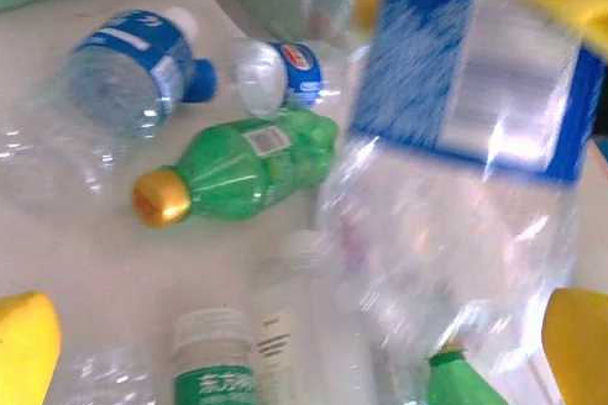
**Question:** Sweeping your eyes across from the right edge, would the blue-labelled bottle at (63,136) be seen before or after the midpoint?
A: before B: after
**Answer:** B

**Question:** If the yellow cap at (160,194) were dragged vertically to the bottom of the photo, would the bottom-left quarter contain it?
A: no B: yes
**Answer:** B

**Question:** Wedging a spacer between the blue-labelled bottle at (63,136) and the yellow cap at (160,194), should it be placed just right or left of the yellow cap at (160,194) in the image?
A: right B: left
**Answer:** B

